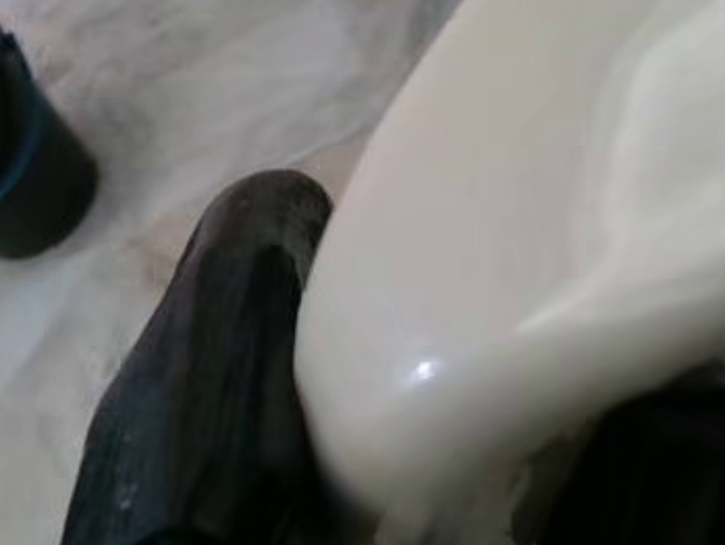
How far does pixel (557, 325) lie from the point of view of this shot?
6.8 centimeters.
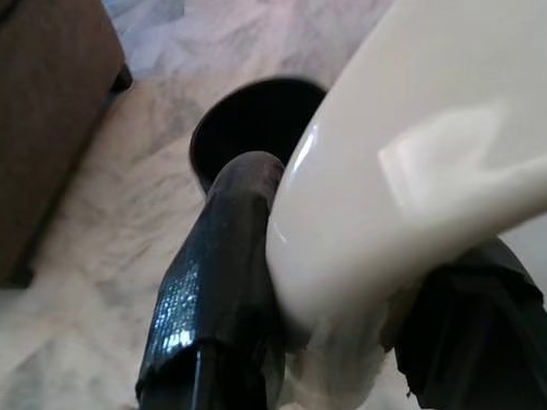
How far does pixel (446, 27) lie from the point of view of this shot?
7.2 centimeters.
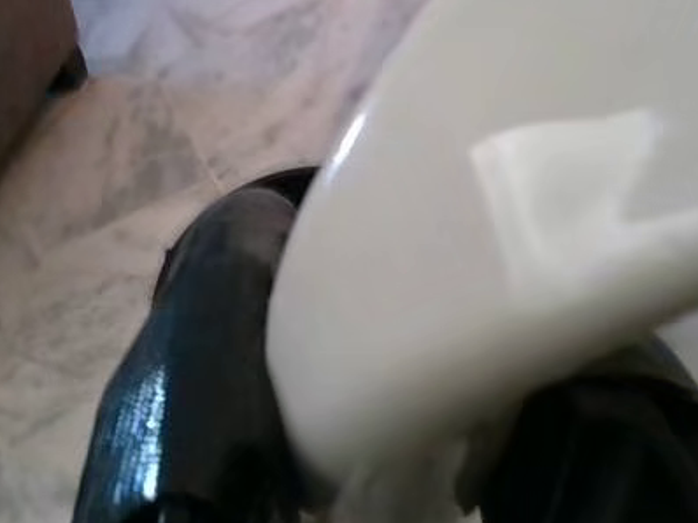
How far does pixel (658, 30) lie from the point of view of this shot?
6.4 centimeters.
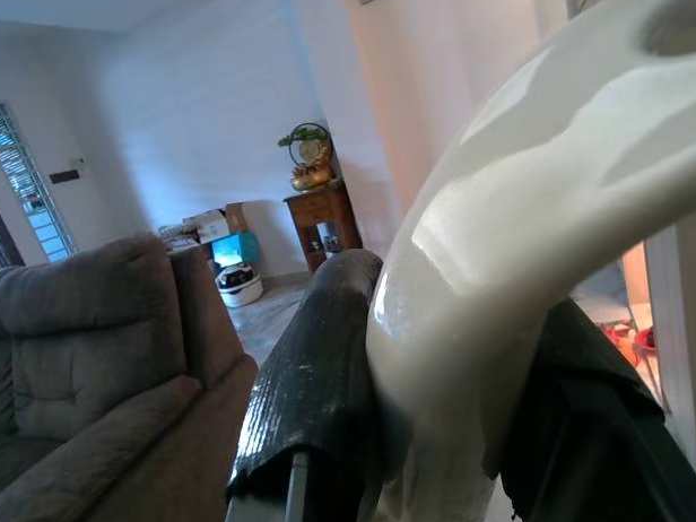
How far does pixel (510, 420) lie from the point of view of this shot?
6.7 centimeters.
